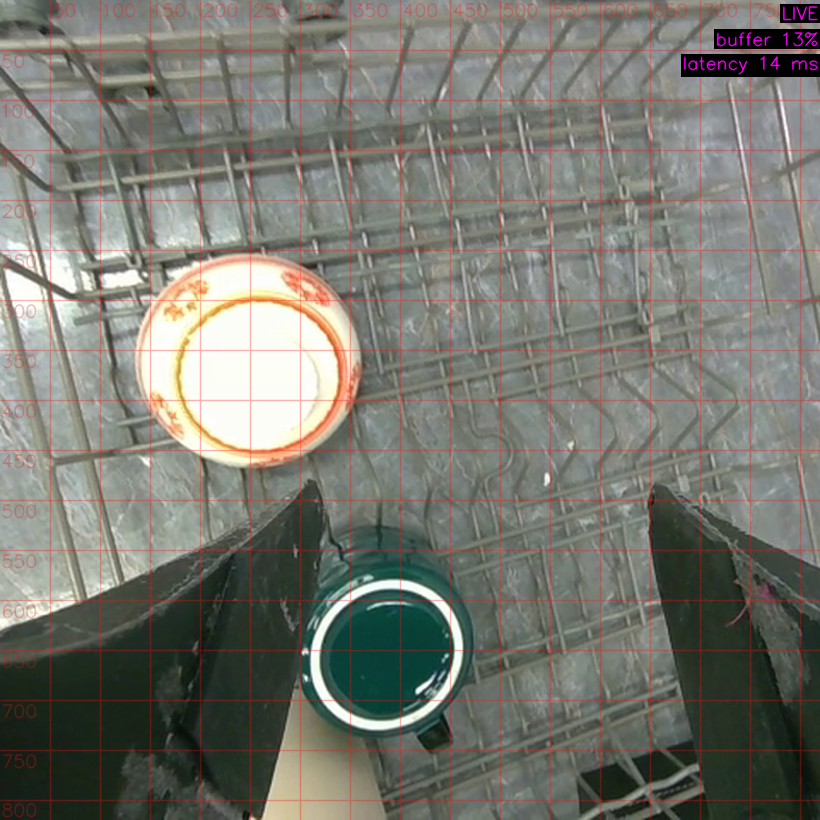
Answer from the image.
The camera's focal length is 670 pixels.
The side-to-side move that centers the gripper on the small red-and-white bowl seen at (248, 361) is 10.9 centimetres left.
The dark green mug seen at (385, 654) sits 18.4 centimetres from the gripper's fingertips.
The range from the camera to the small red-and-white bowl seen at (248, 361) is 30.4 centimetres.
